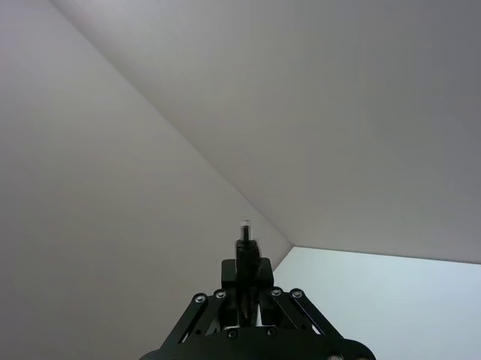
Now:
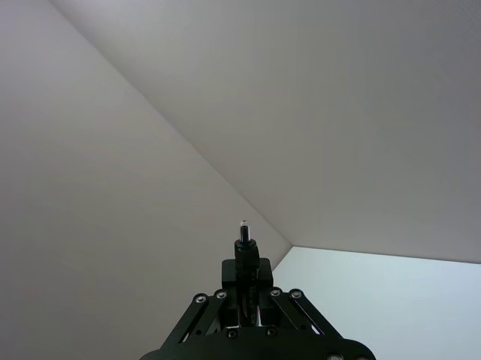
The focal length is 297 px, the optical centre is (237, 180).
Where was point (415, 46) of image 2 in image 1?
[417, 44]
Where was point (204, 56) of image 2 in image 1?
[204, 55]
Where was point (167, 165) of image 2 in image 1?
[168, 164]
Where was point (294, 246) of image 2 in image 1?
[295, 246]
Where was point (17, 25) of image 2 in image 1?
[19, 23]
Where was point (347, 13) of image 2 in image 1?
[348, 11]
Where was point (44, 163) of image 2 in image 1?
[45, 162]
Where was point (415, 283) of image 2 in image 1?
[416, 284]
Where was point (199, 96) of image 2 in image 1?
[200, 95]
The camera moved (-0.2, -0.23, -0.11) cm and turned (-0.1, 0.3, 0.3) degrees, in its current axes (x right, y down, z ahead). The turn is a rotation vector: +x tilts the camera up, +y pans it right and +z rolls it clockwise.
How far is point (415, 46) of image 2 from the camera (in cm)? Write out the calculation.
Match in image 1: (417, 44)
Lens distortion: small
With the camera's turn undone = (417, 44) rotated by (0.1, -0.3, -0.3) degrees = (414, 43)
Parallax in y = 43 - 46 = -3 px, too small to triangulate
Depth: about 25.1 cm
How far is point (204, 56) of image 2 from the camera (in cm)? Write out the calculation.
Match in image 1: (204, 55)
Lens distortion: small
With the camera's turn undone = (204, 55) rotated by (0.1, -0.3, -0.3) degrees = (202, 54)
Parallax in x = 202 - 204 = -2 px, too small to triangulate
Depth: about 45.8 cm
